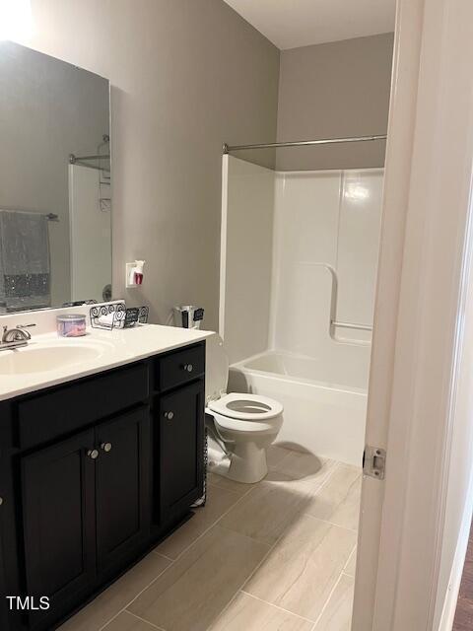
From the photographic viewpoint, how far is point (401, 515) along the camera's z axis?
730 millimetres

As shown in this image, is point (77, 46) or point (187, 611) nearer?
point (187, 611)

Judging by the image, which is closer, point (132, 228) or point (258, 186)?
point (132, 228)

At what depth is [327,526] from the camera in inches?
88.2

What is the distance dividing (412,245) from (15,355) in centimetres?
150

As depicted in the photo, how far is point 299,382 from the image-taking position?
3.03 m

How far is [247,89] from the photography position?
3.26 m

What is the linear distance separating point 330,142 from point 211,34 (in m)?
0.95

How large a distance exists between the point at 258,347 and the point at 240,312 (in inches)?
17.4

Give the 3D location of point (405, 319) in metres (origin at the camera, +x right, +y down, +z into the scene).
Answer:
(0.24, 0.01, 0.68)

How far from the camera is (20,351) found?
68.4 inches

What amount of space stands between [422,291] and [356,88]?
3.20 metres

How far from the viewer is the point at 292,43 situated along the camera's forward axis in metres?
3.47

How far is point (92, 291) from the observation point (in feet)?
7.30

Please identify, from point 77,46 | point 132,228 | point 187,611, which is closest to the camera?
point 187,611

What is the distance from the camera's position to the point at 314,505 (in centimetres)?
243

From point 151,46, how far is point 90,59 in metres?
0.44

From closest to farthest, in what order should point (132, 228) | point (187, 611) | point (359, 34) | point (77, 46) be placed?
point (187, 611) < point (77, 46) < point (132, 228) < point (359, 34)

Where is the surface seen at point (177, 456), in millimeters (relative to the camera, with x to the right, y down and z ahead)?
(-254, 613, 2076)

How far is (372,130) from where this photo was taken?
3377 millimetres

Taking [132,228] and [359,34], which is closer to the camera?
[132,228]

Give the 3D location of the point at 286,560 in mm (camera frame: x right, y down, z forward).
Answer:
(208, 1023, 2000)

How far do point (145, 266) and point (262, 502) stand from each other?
1356mm
